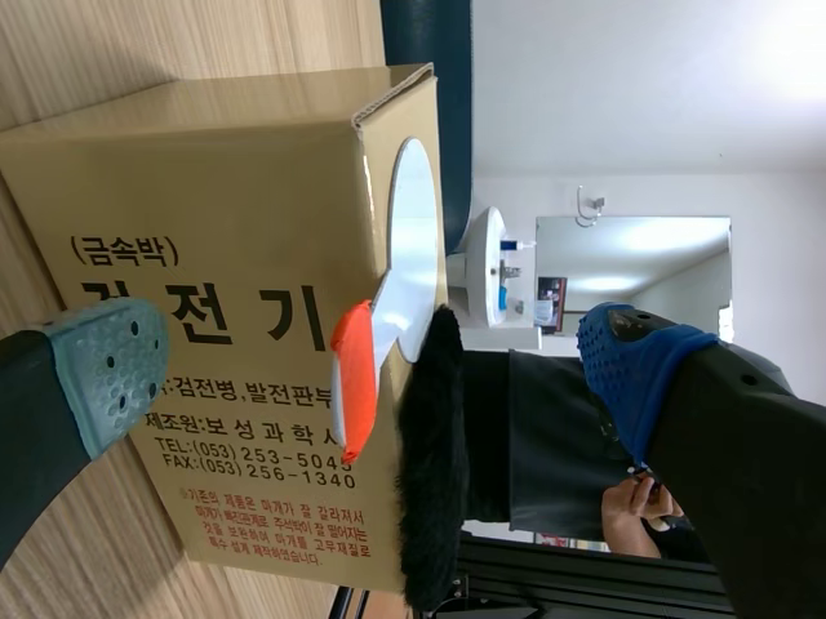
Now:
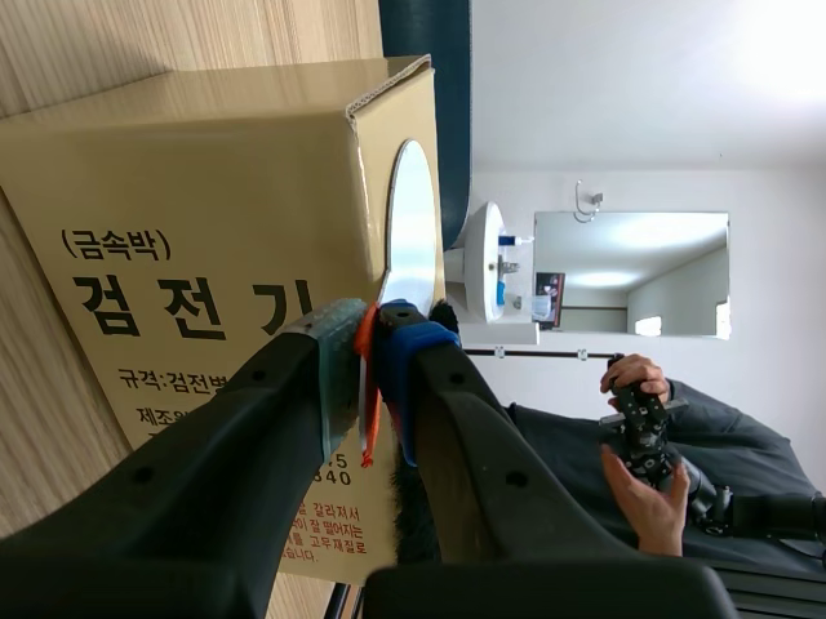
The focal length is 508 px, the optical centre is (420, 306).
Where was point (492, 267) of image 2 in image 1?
[494, 272]
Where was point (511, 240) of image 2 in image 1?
[513, 245]
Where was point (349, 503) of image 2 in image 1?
[353, 506]
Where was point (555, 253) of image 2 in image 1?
[557, 258]
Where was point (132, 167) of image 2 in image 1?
[140, 174]
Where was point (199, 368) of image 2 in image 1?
[205, 372]
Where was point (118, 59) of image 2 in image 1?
[125, 69]
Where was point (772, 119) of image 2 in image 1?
[773, 123]
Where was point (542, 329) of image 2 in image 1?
[544, 334]
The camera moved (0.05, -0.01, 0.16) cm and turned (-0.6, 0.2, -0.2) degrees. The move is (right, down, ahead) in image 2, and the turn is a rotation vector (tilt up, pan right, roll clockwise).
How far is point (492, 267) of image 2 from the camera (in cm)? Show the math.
In image 1: (494, 272)
Lens distortion: small
Without the rotation = (494, 272) rotated by (0.6, -0.2, 0.2) degrees = (492, 267)
Parallax in x = 492 - 492 = 0 px, too small to triangulate
Estimated depth ~ 246.6 cm
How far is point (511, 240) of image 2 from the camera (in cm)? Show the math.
In image 1: (513, 245)
Lens distortion: small
Without the rotation = (513, 245) rotated by (0.6, -0.2, 0.2) degrees = (512, 240)
Parallax in x = 512 - 511 = 1 px, too small to triangulate
Estimated depth ~ 257.4 cm
